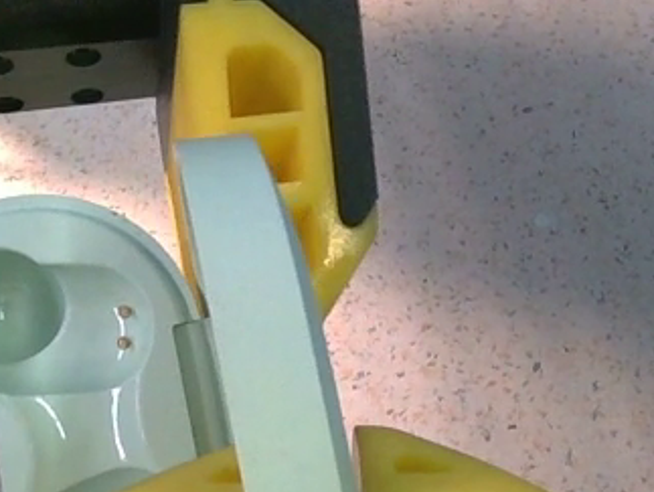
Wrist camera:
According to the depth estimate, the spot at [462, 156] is 16.0 in from the camera.
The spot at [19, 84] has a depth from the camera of 5.6 in.
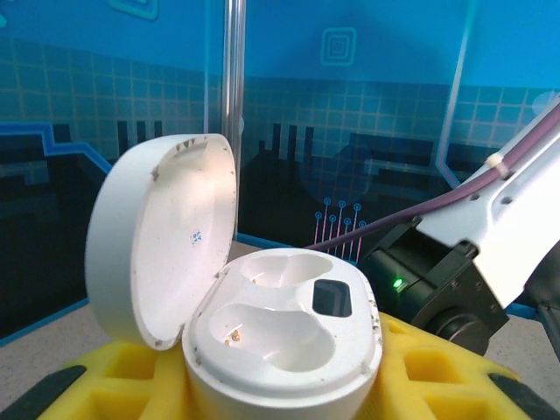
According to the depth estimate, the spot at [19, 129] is 18.5 in from the camera.
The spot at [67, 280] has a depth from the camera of 22.6 in.
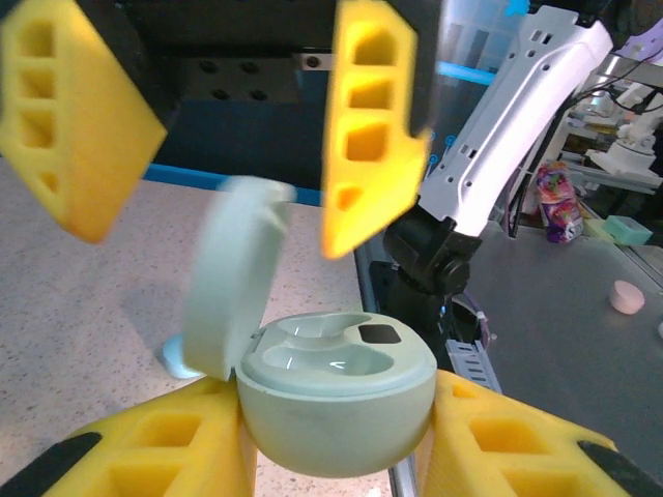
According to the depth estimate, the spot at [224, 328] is 2.6 in from the camera.
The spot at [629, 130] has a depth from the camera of 43.0 in.
